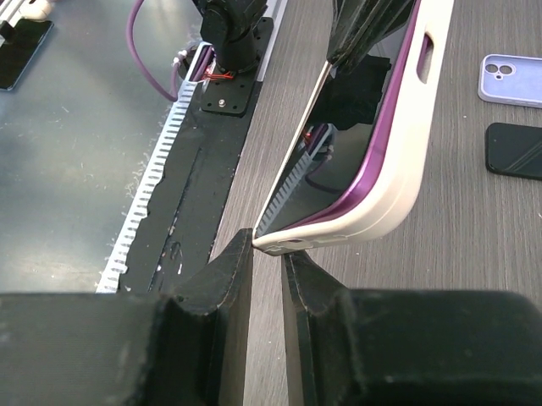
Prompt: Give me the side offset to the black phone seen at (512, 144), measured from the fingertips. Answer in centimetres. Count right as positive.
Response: 29.8

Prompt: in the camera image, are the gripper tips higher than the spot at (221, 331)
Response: yes

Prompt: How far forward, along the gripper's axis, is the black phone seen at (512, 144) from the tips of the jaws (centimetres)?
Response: 23.4

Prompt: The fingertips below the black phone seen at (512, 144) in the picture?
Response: yes

